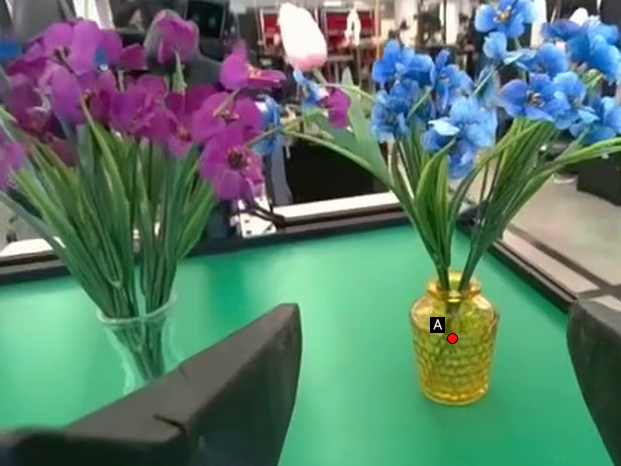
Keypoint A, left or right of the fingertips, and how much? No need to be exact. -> 45 mm right
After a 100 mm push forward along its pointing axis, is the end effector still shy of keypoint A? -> yes
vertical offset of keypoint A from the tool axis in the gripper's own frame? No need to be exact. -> 151 mm down
